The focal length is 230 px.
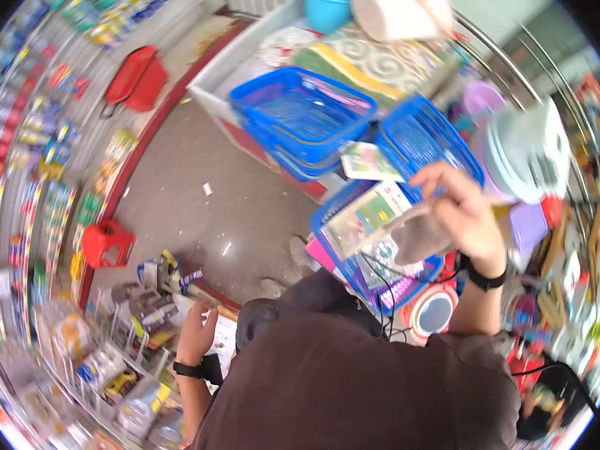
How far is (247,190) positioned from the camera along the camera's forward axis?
151.6cm

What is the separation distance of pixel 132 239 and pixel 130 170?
0.552 meters

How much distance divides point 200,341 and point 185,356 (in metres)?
0.045

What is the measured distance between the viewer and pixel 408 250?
35.6 centimetres

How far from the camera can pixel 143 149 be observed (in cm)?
146.1

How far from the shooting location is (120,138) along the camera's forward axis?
1.230 meters

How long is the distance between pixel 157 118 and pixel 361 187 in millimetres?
1677

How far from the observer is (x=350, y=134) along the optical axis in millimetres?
574

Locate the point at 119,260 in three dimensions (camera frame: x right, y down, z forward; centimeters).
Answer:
(-148.7, 28.4, 147.1)

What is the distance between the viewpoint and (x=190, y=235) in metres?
1.515

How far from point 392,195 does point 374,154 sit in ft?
0.388

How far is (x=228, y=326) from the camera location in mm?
1194

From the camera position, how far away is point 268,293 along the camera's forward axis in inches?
57.64

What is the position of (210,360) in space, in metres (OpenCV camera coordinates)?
(-0.562, 0.858, 1.208)

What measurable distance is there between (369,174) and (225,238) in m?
1.200

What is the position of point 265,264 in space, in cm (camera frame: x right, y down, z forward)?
(-22.5, 25.8, 149.7)

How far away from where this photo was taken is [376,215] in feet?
1.913
